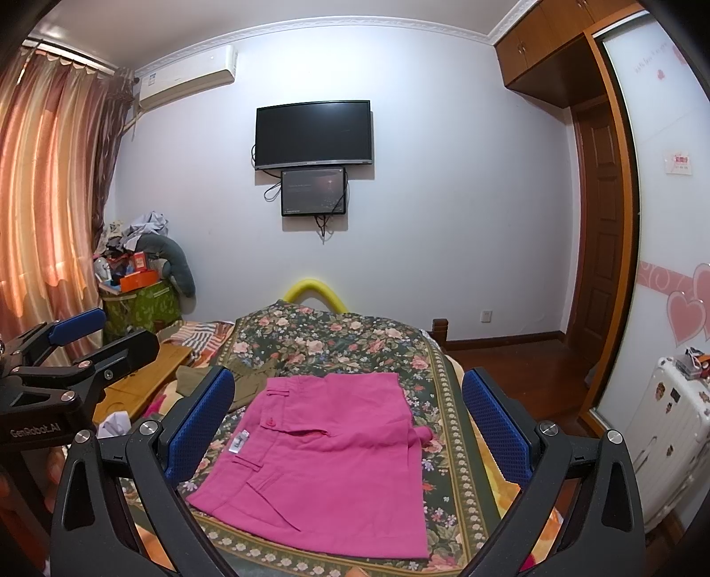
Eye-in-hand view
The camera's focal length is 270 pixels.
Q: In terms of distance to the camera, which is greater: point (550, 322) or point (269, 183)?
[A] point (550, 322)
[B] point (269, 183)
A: A
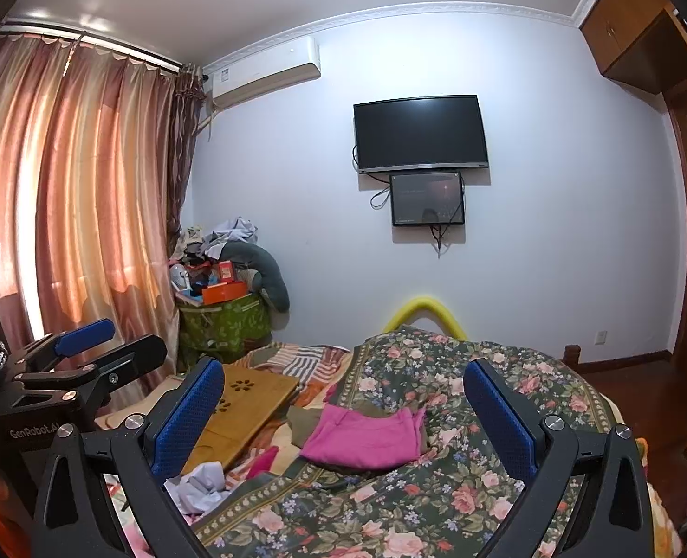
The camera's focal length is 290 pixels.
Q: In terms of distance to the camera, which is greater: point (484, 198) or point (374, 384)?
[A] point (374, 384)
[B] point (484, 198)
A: B
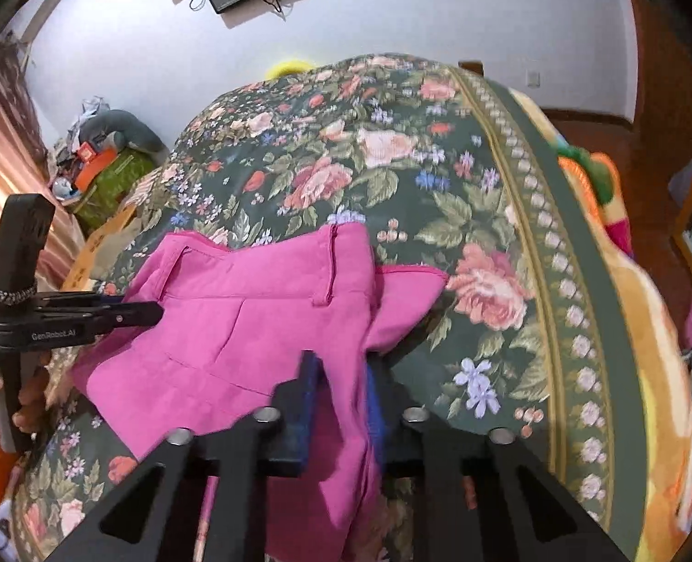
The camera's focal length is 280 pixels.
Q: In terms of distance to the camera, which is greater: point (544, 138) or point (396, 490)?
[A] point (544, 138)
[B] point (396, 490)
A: A
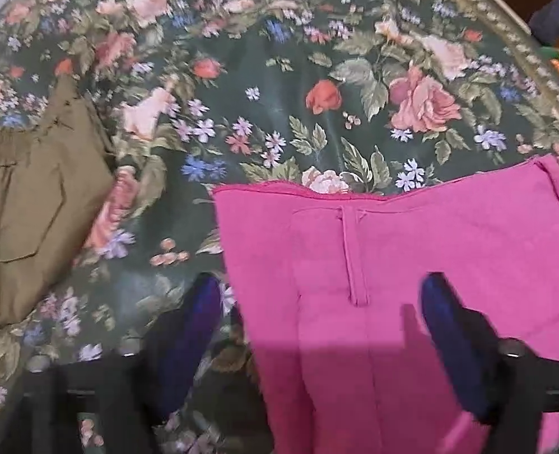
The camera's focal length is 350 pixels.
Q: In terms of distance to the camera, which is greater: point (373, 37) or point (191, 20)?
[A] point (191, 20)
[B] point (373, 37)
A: A
